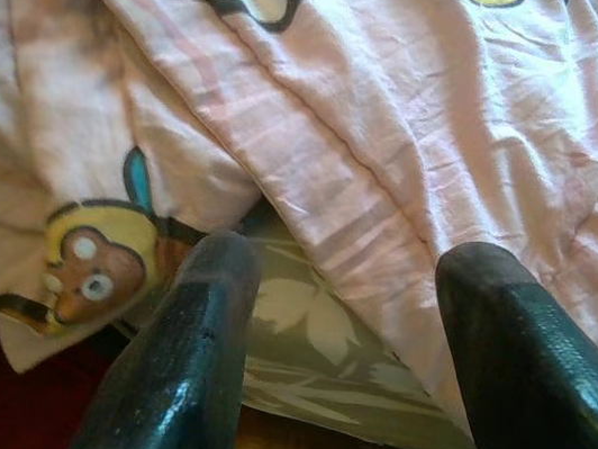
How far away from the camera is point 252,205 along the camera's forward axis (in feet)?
0.79

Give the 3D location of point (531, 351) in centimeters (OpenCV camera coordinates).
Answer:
(3.2, 1.8, 6.1)

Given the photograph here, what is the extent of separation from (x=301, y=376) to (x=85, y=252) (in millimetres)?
164

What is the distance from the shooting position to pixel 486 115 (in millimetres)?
267

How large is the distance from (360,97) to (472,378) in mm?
194

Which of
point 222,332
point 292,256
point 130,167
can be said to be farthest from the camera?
point 292,256

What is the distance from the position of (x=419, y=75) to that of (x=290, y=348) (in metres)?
0.18

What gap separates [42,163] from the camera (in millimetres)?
215

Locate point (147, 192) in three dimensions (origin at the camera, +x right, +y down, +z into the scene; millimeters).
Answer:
(-73, -15, 224)

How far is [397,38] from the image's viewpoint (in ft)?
0.94

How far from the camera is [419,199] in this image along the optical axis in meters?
0.24

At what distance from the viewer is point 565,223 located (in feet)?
0.79

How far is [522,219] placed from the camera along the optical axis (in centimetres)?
24.6

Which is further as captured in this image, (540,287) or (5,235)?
(5,235)

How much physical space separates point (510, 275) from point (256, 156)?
0.17 m

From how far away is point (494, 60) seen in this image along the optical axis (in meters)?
0.28

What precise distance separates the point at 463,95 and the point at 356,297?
0.456ft

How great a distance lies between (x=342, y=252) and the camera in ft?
0.79

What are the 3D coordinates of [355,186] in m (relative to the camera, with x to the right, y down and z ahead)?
(0.030, -0.020, 0.242)

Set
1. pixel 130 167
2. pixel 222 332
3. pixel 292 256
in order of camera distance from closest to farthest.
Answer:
1. pixel 222 332
2. pixel 130 167
3. pixel 292 256

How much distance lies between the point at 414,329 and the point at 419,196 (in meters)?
0.07

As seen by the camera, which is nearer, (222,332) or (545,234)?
(222,332)

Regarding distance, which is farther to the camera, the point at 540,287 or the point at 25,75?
the point at 25,75
